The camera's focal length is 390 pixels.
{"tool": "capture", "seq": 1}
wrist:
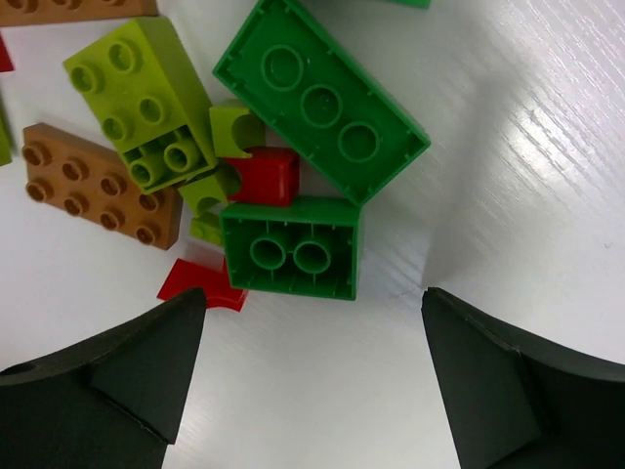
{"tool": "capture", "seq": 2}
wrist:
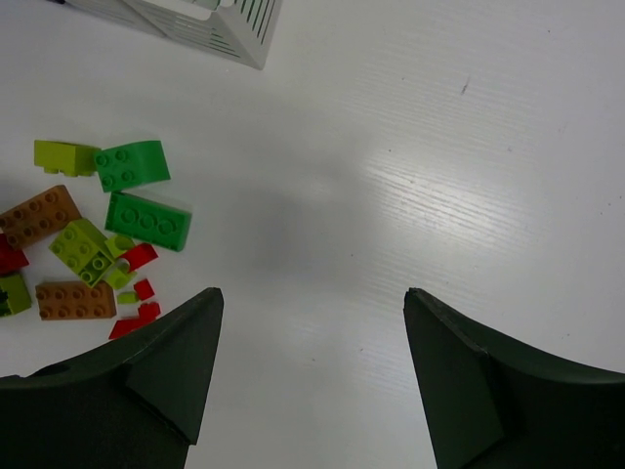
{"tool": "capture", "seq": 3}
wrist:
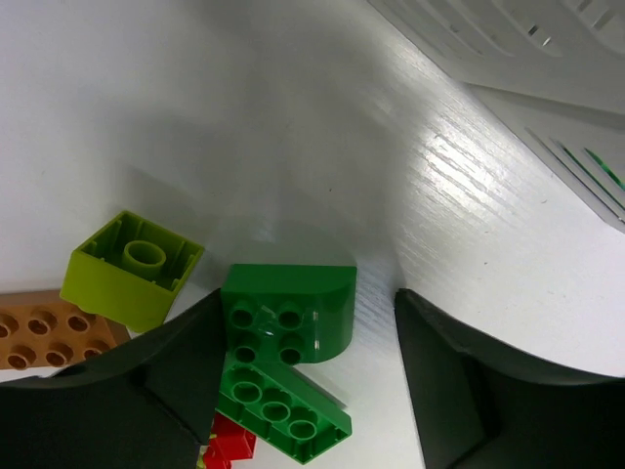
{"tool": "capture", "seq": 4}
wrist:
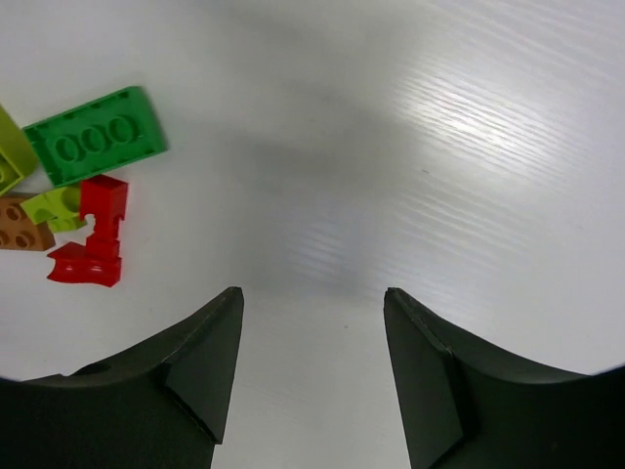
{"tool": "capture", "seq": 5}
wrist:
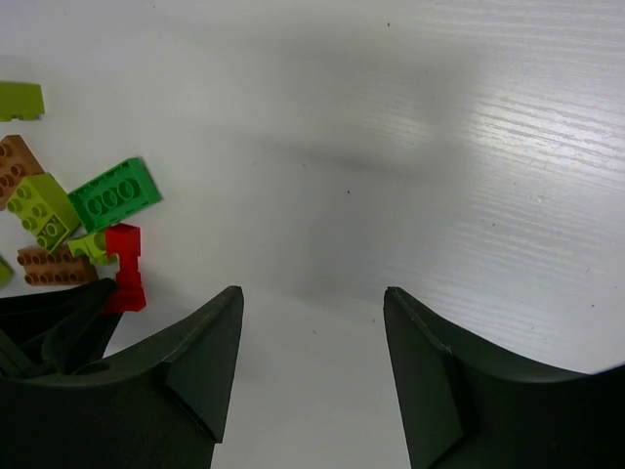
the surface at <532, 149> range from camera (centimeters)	18.5
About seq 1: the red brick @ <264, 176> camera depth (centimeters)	12.9
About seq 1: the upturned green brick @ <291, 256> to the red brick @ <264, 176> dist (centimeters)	3.2
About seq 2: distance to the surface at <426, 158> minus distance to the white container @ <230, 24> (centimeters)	8.7
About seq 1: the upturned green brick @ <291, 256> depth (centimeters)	14.2
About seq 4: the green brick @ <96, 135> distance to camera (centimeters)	18.6
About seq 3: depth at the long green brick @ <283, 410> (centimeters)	16.0
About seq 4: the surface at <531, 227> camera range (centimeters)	18.5
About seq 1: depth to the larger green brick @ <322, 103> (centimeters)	11.8
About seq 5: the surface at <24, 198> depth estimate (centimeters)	26.1
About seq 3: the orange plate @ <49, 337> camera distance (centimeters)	15.1
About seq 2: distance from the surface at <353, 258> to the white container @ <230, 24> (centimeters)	18.4
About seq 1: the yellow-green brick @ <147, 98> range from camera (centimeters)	11.6
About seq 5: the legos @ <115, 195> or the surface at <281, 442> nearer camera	legos @ <115, 195>
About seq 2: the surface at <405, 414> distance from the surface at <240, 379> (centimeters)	14.6
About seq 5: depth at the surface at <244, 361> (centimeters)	27.9
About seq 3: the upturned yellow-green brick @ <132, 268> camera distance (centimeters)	11.8
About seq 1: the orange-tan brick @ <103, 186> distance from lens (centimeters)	14.7
